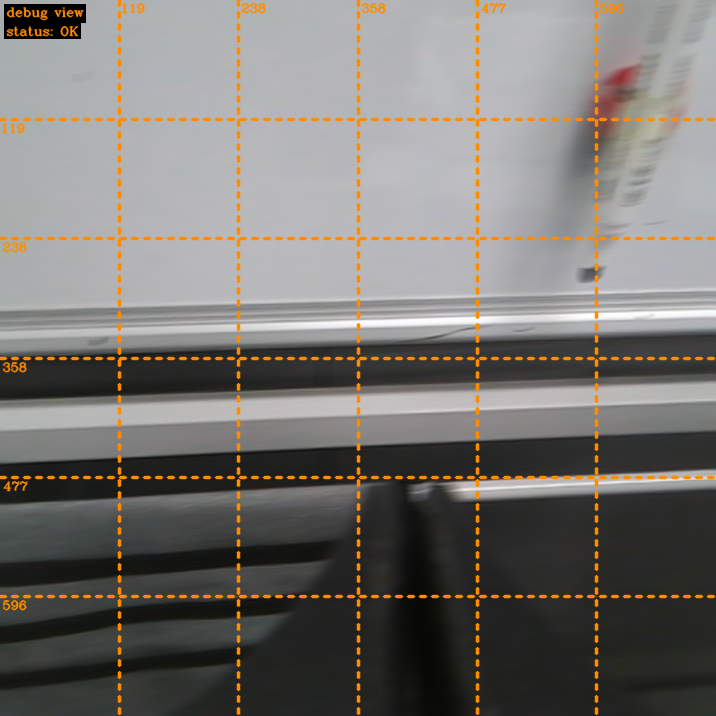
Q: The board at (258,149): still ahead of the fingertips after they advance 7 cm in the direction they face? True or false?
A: true
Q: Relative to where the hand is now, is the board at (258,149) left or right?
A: left
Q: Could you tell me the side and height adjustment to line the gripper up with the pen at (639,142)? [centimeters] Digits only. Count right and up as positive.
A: [7.6, 4.5]
